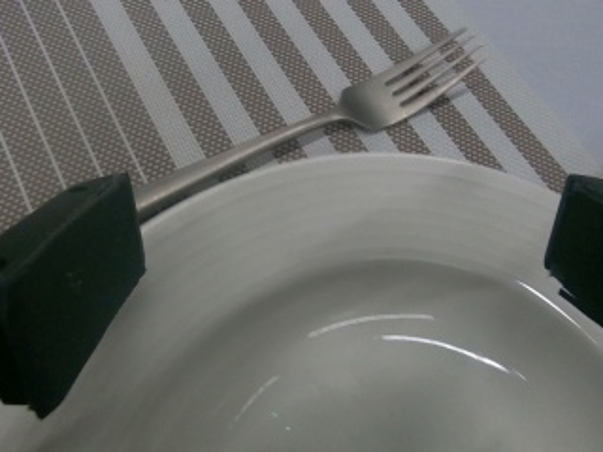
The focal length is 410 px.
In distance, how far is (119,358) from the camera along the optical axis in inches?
4.00

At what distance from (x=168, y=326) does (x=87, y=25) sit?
0.140 metres

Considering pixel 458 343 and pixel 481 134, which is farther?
pixel 481 134

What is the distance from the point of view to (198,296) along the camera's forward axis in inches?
4.29

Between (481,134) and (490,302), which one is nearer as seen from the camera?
(490,302)

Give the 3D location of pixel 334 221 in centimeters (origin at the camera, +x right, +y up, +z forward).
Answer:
(1.0, 0.1, 11.7)

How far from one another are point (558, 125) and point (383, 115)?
0.254ft

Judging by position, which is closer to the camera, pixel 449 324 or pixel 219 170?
pixel 449 324

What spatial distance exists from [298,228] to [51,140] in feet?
0.345

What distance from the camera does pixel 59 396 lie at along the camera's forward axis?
65 millimetres

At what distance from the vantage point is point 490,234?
118 millimetres

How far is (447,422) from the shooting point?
11.9 centimetres

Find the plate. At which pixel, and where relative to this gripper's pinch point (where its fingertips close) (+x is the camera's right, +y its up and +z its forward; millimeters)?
(372, 283), offset (12, -22, 14)

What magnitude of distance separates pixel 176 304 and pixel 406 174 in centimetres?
7.4

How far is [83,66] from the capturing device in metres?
0.167

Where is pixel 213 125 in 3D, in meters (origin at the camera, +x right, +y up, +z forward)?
(-0.034, 0.039, 0.161)

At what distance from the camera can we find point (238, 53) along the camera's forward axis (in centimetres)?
17.4

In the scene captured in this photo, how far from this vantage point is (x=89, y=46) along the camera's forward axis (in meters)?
0.170

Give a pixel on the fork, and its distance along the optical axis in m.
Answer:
(372, 104), 0.167 m
